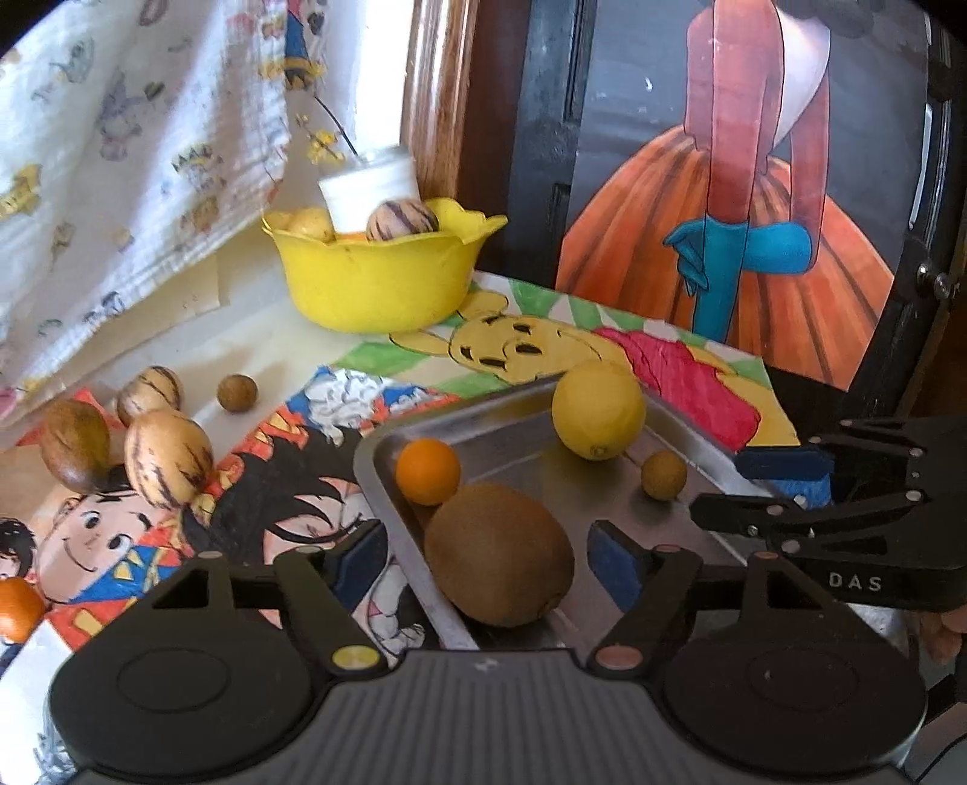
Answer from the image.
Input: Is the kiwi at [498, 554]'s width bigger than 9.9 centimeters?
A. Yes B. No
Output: B.
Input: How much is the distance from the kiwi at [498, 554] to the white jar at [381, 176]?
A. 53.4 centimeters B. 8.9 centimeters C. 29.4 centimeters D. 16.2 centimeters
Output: C.
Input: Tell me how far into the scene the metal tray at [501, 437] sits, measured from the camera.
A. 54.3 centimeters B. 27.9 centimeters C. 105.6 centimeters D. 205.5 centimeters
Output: B.
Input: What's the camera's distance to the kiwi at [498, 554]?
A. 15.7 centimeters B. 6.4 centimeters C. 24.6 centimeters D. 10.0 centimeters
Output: A.
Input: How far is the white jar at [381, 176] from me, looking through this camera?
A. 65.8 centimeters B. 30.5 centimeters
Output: B.
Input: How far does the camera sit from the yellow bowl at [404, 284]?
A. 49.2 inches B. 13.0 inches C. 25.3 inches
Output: B.
